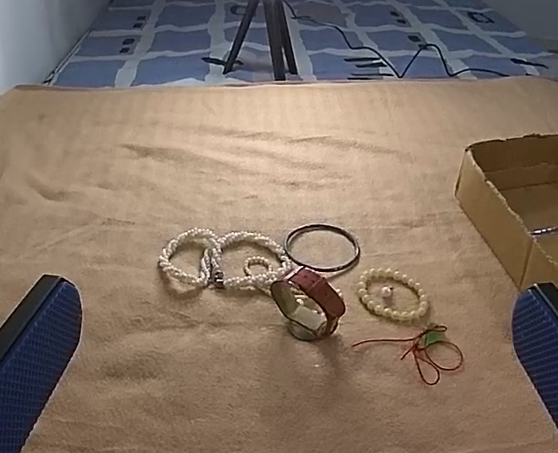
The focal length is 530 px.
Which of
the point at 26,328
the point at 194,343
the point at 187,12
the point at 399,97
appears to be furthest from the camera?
the point at 187,12

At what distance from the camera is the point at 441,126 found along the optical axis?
2.220ft

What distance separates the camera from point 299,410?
0.358 metres

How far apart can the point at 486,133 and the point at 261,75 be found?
1.180 ft

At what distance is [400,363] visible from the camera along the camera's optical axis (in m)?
0.388

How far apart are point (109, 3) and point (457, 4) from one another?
0.901 m

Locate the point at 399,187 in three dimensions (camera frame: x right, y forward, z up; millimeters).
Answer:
(131, 569, 41)

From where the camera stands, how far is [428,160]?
613 mm

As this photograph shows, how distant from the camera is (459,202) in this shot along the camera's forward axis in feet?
1.772

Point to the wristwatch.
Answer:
(309, 304)

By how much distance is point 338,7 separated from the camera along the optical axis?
116.6 cm

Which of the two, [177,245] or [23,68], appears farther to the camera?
[23,68]

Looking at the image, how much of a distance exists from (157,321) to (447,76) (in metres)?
0.660

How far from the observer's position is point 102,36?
3.242 ft

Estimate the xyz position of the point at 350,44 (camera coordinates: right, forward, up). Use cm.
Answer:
(13.7, 96.4, 34.4)

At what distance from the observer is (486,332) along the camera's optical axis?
0.408 meters

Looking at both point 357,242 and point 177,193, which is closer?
point 357,242

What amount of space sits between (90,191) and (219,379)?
27.6cm
